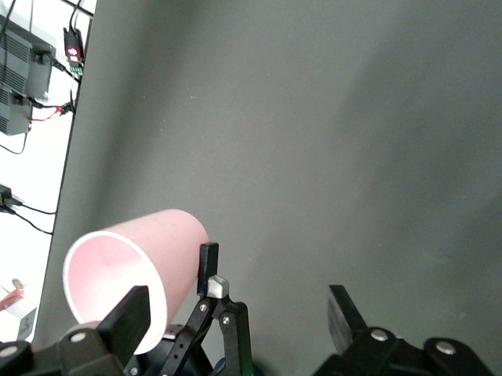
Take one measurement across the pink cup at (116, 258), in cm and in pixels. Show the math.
Real size ≈ 9.9 cm
Edge pixels: (79, 238), (185, 296)
Size in pixels = √((185 - 79)² + (296 - 238)²) = 121 px
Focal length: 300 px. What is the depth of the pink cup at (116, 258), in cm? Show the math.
Depth = focal length · real size / size in pixels = 300 · 9.9 / 121 = 24.5 cm
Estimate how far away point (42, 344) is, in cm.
100.7
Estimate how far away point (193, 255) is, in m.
0.28
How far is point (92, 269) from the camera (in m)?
0.26
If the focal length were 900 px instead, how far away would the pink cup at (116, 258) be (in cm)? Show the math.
Depth = focal length · real size / size in pixels = 900 · 9.9 / 121 = 73.6 cm
